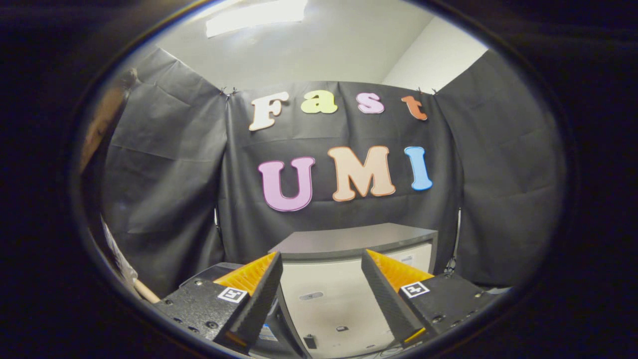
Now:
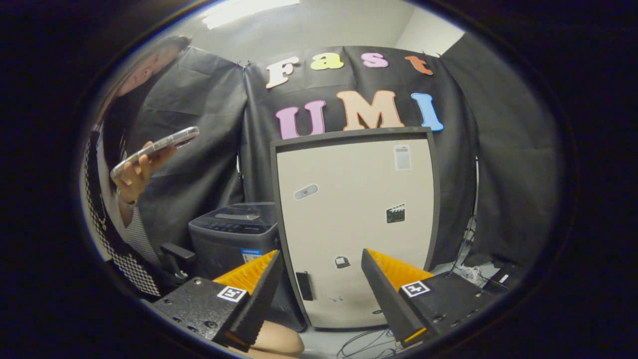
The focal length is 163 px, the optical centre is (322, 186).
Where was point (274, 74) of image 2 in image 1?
[260, 113]
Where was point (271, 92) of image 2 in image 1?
[254, 137]
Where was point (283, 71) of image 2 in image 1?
[270, 109]
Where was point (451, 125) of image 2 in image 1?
[439, 180]
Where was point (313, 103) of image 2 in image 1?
[301, 160]
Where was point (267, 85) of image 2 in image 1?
[251, 126]
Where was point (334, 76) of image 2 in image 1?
[326, 123]
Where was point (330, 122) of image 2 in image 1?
[319, 186]
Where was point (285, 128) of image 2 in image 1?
[268, 186]
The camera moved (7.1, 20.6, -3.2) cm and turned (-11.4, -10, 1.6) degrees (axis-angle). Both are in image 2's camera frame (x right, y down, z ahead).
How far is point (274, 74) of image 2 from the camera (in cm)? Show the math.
Same point in image 1: (260, 113)
Lens distortion: too large to triangulate
Depth ≈ 81.4 cm
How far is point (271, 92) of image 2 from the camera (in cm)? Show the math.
Same point in image 1: (254, 137)
Lens distortion: too large to triangulate
Depth ≈ 83.1 cm
